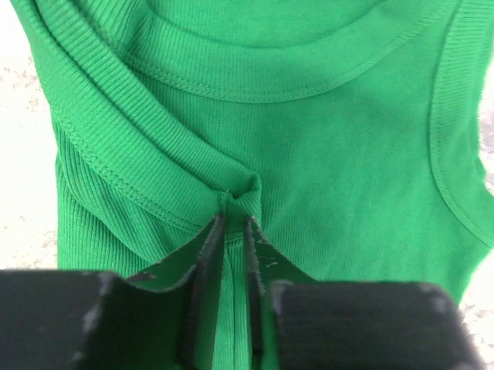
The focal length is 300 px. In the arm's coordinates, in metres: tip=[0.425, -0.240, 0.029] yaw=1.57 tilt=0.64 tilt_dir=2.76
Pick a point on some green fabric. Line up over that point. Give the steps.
Green fabric: at (318, 119)
Where the gripper would land: (233, 222)
Error right in the image ≈ 0.045 m
Error up in the image ≈ 0.049 m
Image right, in the arm's axes = (cos(yaw), sin(yaw)) = (cos(1.57), sin(1.57)) = (0.001, 1.000)
Image up, in the arm's axes = (-sin(yaw), cos(yaw)) = (-1.000, 0.001)
Move = error right × image right + error up × image up = 0.045 × (0.001, 1.000) + 0.049 × (-1.000, 0.001) = (-0.049, 0.045) m
Goal = tip + move = (0.425, -0.240) + (-0.049, 0.045) = (0.376, -0.195) m
Length of the move = √((-0.049)² + 0.045²) = 0.067 m
Lined up to begin with (within 0.02 m)? 0.067 ≥ 0.02, so no
